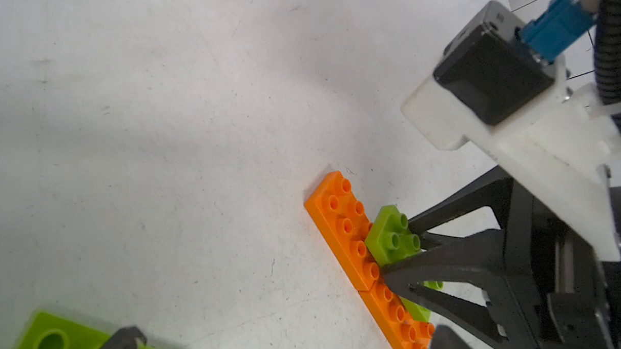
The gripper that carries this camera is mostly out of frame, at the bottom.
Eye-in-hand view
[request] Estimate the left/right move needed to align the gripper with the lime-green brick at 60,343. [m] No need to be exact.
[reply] left 0.06
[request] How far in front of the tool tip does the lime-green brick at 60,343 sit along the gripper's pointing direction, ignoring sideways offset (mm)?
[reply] 8
